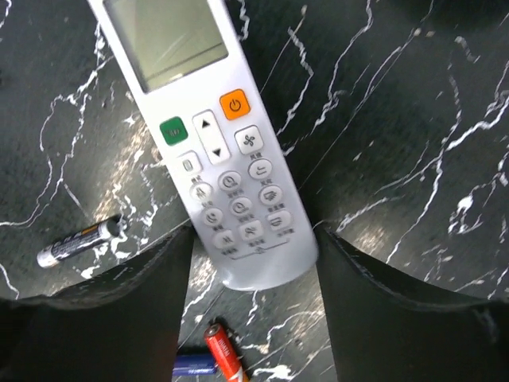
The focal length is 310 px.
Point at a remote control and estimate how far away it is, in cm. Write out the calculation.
Pixel: (208, 139)
Opposite edges: (161, 153), (263, 106)
Apparent span = sqrt((263 - 161)^2 + (153 - 106)^2) = 112 px
Real span ≈ 4.5 cm
Distance = focal length * real span / apparent span = 310 * 4.5 / 112 = 12.5 cm
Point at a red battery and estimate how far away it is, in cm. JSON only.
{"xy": [221, 353], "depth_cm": 16.2}
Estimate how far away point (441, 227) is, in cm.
14.8
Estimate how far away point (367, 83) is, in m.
0.13
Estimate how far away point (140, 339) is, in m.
0.08
